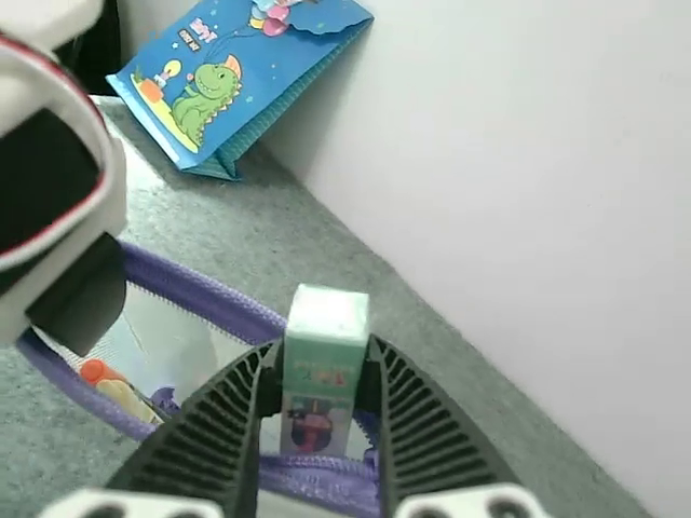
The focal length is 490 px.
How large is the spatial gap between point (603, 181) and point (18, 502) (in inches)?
17.16

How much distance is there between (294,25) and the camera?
516mm

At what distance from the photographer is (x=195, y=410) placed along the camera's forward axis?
0.313 ft

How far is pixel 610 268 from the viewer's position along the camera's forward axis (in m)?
0.41

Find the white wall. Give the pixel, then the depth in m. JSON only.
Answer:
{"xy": [518, 162], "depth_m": 0.425}

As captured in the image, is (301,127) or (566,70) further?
(301,127)

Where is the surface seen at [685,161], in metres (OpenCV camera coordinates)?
(0.250, -0.068, 0.355)

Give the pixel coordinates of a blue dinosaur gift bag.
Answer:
(228, 76)

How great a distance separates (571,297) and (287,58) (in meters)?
0.37

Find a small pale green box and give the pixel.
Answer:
(325, 325)

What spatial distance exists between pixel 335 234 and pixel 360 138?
108 mm

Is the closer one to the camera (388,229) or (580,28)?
(580,28)

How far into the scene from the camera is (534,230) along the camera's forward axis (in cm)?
43.4

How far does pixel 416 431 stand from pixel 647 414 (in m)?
0.42

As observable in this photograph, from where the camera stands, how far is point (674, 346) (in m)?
0.39

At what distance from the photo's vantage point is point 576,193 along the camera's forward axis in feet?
1.33

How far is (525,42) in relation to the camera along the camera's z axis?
39.6 centimetres

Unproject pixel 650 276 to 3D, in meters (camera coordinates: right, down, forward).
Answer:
(0.246, 0.018, 0.389)

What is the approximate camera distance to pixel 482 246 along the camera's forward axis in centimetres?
47.1
